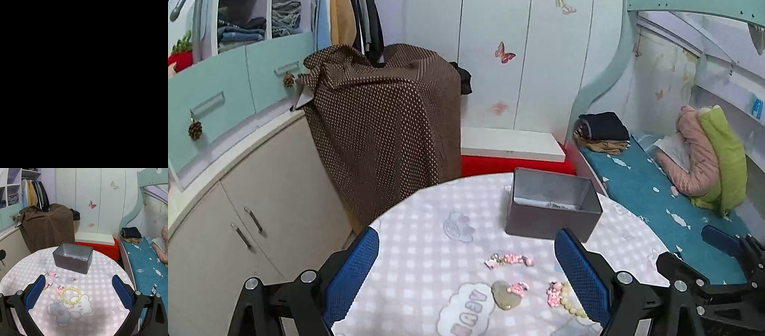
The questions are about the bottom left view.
Looking at the round table at pixel 105,269 and the grey tin at pixel 73,259, the camera sits closer to the grey tin.
A straight line from the spot at pixel 75,189 to the round table at pixel 105,269 would be 1.30 m long.
With the spot at pixel 14,269 set to zero depth, the spot at pixel 121,247 sits at 0.83 m.
In this photo, of the small earring at pixel 73,279 and the pink charm at pixel 58,290, the more distant one is the small earring.
The spot at pixel 78,258 lies at roughly 0.39 m from the camera.
